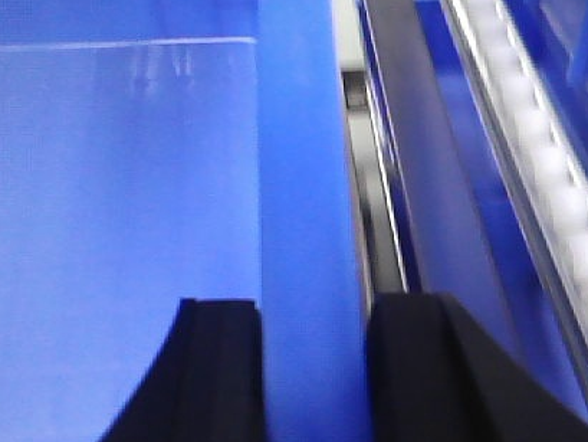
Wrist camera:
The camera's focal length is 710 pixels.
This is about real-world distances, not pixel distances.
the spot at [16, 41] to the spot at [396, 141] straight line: 19.6 centimeters
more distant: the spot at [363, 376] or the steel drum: Not found
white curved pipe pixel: Not in frame
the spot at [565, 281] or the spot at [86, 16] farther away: The spot at [565, 281]
